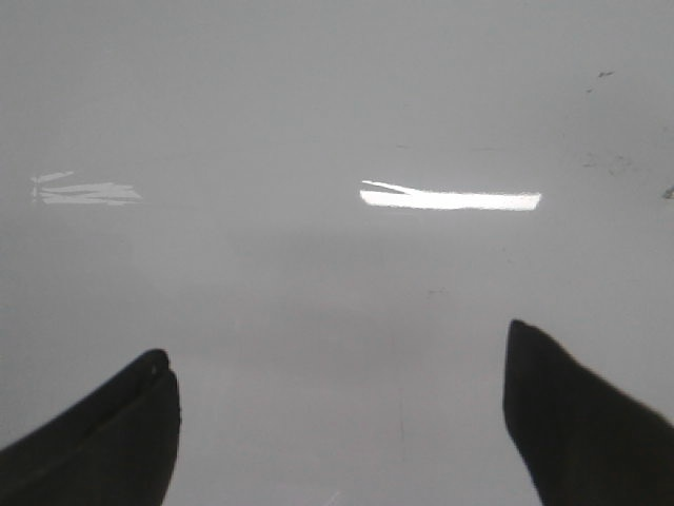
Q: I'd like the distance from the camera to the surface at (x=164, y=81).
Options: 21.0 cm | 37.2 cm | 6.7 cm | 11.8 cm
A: 37.2 cm
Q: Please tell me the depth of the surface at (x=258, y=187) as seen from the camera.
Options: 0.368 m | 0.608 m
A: 0.368 m
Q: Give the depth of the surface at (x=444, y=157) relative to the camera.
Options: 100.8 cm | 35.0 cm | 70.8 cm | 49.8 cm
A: 35.0 cm
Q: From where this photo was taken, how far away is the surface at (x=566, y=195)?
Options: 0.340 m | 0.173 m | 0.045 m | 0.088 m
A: 0.340 m
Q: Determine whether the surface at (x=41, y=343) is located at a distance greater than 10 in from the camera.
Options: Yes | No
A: Yes
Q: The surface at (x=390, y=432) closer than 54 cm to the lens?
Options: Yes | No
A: Yes
